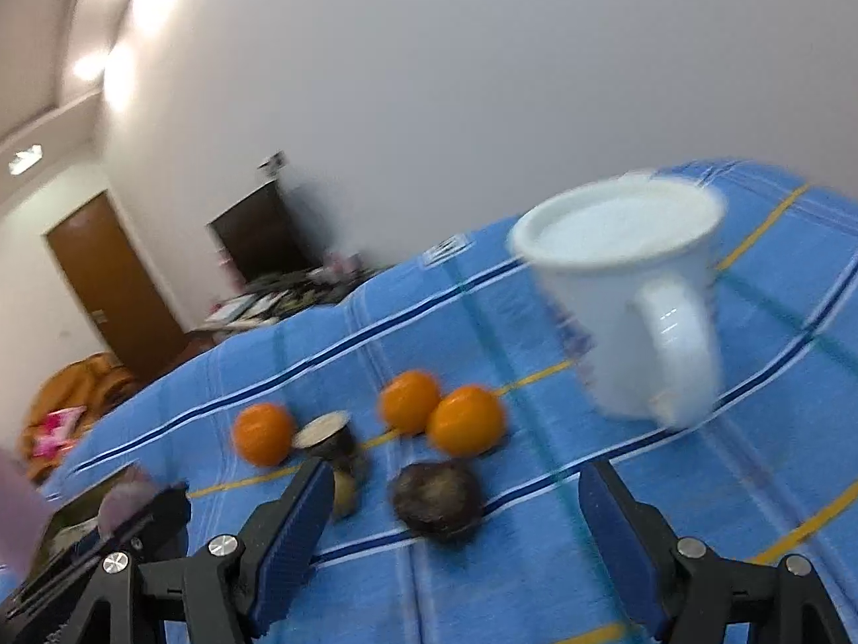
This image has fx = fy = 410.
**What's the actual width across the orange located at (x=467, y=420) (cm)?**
4.4 centimetres

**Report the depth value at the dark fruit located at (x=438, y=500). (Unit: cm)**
16.8 centimetres

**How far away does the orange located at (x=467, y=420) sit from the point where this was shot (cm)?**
20.2 centimetres

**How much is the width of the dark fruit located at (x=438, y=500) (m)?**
0.042 metres

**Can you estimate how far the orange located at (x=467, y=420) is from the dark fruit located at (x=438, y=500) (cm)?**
4.7 centimetres

